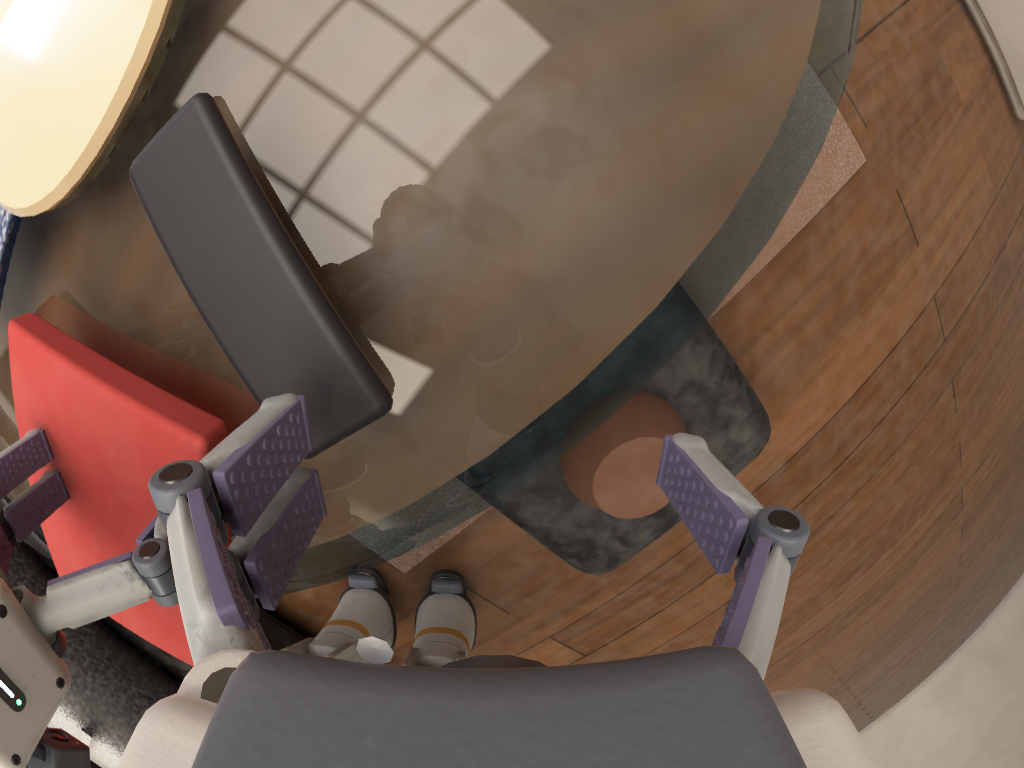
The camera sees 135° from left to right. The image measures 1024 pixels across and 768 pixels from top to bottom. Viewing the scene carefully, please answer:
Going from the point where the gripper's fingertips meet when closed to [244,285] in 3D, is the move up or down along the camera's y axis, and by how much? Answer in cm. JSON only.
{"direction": "up", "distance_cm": 6.1}

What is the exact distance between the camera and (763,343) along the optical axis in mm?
662

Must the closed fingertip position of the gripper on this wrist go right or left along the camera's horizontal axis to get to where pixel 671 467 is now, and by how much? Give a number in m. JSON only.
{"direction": "right", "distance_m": 0.056}

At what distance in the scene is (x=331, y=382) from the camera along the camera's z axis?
0.480 feet

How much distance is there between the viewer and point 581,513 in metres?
0.604

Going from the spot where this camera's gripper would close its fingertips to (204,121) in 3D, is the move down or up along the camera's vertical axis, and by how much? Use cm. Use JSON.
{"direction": "up", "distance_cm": 12.0}

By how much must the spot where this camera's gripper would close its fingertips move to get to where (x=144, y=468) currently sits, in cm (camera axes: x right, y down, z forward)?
(-16.0, 1.3, 1.6)

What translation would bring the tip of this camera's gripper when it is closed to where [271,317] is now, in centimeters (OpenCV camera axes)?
(-7.8, -4.9, 0.7)

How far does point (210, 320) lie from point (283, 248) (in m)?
0.042

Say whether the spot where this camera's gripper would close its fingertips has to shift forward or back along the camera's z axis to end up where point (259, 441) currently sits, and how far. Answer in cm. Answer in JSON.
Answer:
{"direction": "back", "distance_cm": 3.6}

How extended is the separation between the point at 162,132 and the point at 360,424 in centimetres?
14.2

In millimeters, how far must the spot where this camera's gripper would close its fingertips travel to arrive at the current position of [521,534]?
693

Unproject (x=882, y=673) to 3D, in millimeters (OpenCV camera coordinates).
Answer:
(2008, 1569, 1358)

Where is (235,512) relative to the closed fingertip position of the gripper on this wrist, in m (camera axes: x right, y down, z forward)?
(-0.055, 0.003, -0.049)

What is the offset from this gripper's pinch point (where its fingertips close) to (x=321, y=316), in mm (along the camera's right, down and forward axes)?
(-58, -49, 8)

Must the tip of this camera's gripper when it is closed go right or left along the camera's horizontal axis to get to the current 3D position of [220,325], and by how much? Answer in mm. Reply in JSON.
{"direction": "left", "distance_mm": 102}

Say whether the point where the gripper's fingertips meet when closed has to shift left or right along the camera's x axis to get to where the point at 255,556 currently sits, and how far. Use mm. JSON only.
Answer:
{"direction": "left", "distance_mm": 57}

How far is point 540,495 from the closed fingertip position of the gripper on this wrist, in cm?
47.9

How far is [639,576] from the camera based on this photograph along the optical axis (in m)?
0.836
